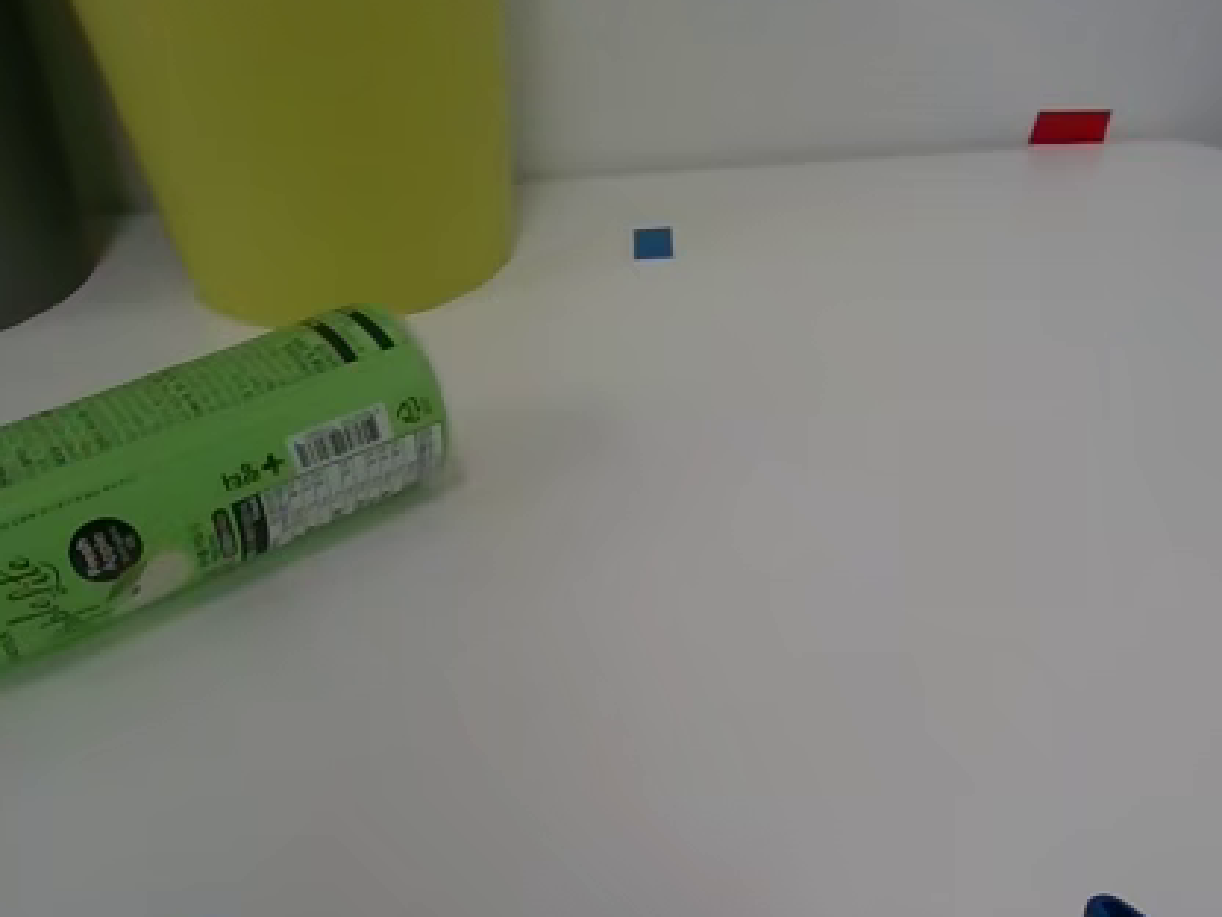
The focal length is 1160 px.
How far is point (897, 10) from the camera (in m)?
0.611
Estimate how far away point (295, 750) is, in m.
0.312
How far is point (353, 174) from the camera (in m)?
0.473
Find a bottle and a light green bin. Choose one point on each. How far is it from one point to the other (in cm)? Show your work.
Bottle: at (212, 495), depth ≈ 34.1 cm
Light green bin: at (315, 24), depth ≈ 43.0 cm
Difference across the image ≈ 18.6 cm
Depth difference = 43.0 − 34.1 = 8.9 cm
Distance = √(difference across the image² + depth difference²) = √(18.6² + 8.9²) = 20.6 cm
